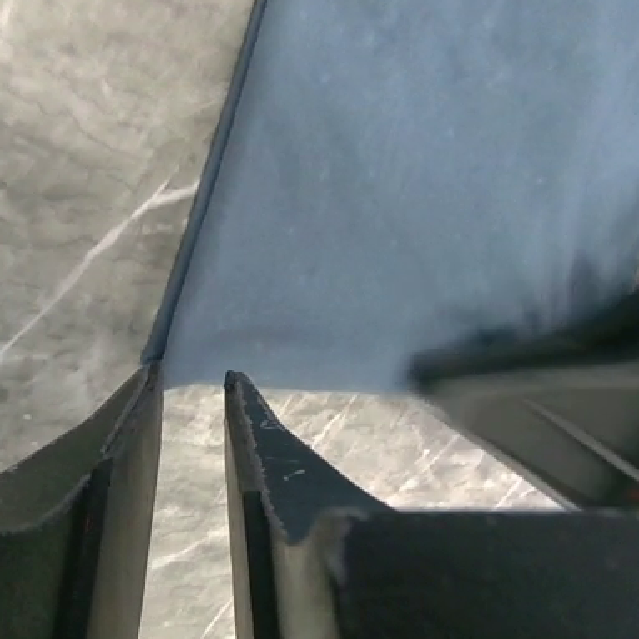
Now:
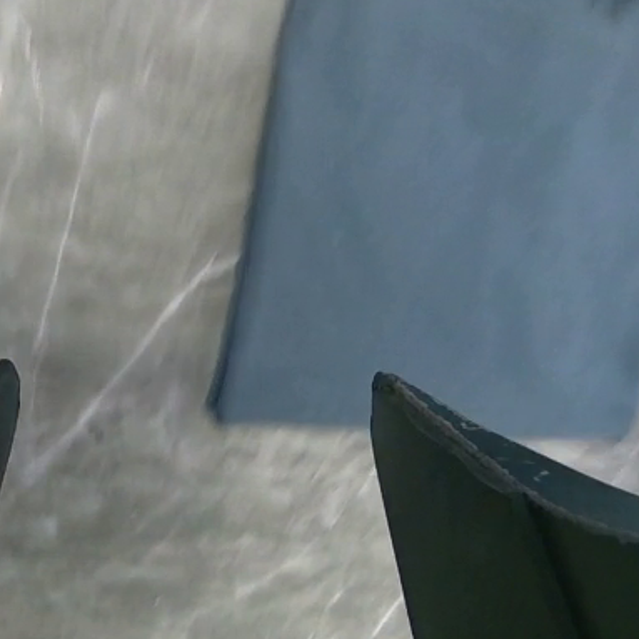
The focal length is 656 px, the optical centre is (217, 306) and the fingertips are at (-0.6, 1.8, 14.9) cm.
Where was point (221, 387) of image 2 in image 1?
[165, 341]
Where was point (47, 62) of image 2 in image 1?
out of view
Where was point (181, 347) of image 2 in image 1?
[115, 289]
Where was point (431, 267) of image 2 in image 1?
[424, 216]
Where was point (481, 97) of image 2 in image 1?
[517, 17]
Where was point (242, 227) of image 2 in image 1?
[207, 148]
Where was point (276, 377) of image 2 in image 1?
[227, 332]
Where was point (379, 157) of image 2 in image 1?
[387, 78]
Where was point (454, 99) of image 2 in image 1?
[486, 16]
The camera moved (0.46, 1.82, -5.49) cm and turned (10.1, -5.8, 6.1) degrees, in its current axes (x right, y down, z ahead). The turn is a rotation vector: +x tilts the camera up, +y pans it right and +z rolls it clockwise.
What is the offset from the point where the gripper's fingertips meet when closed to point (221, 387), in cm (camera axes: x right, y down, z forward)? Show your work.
In image 1: (165, 341)
Lens distortion: small
Without the rotation = (165, 341) rotated by (-10.1, 5.8, -6.1) degrees = (241, 461)
Disparity in y = 461 − 387 = 74 px
Pixels from centre = 461 − 306 = 155 px
Depth = (focal length × move down − pixels from centre × move ahead) / disparity = (656 × 1.82 − 155 × (-5.49)) / 74 = (1193.92 − (-850.95)) / 74 = 2044.87 / 74 = 27.6 cm
Right of the camera = (x − centre x) × depth / focal length = (221 − 217) × 27.6 / 656 = 0.2 cm
Down from the camera = (y − centre y) × depth / focal length = (387 − 306) × 27.6 / 656 = 3.4 cm
Offset = (right, down, depth) − fingertips = (0.2, 3.4, 27.6) − (-0.6, 1.8, 14.9) = (0.8, 1.6, 12.7) cm
Between the fingers? no
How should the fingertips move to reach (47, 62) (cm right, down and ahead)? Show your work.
In image 1: out of view, so can't triangulate
Depth ≈ 22.5 cm
Right of the camera = (x − centre x) × depth / focal length = (47 − 217) × 22.5 / 656 = -5.8 cm
Down from the camera = (y − centre y) × depth / focal length = (62 − 306) × 22.5 / 656 = -8.4 cm
Offset = (right, down, depth) − fingertips = (-5.8, -8.4, 22.5) − (-0.6, 1.8, 14.9) = (-5.2, -10.2, 7.6) cm
Between the fingers? no
